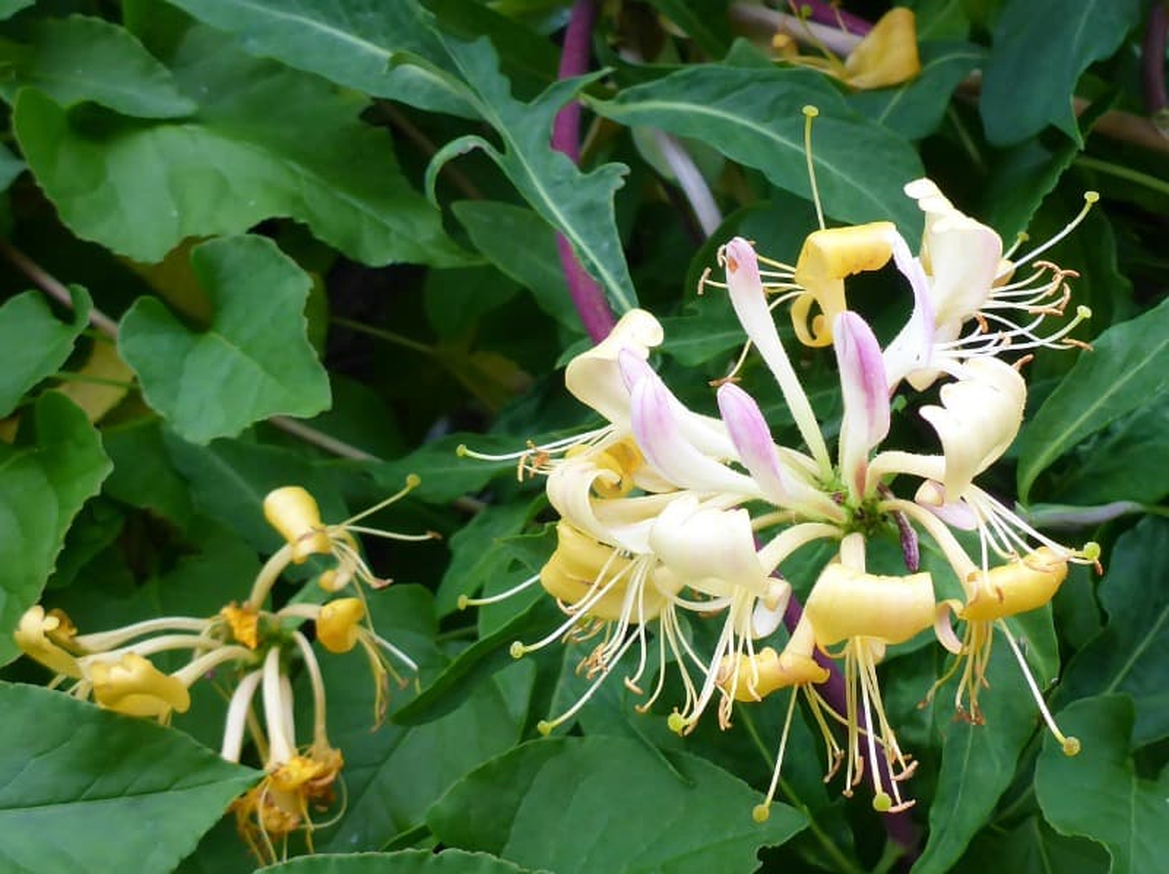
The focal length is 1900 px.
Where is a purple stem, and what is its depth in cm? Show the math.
Location: (839, 703)
Endpoints: (792, 595), (915, 858)
Apparent span = √((915 − 792)² + (858 − 595)²) = 290 px
True span ≈ 4.1 cm
Distance = focal length × true span ÷ apparent span = 1900 × 4.1 ÷ 290 = 26.9 cm
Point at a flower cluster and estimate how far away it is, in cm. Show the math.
Location: (782, 499)
Endpoints: (545, 731), (1093, 196)
Apparent span = √((1093 − 545)² + (731 − 196)²) = 766 px
True span ≈ 9.3 cm
Distance = focal length × true span ÷ apparent span = 1900 × 9.3 ÷ 766 = 23.1 cm
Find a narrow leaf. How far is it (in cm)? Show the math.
Location: (779, 135)
Endpoints: (589, 103), (919, 176)
Apparent span = √((919 − 589)² + (176 − 103)²) = 338 px
True span ≈ 5.2 cm
Distance = focal length × true span ÷ apparent span = 1900 × 5.2 ÷ 338 = 29.2 cm
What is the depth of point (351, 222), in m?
0.33
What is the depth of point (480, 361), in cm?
38.7
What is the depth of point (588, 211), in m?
0.28
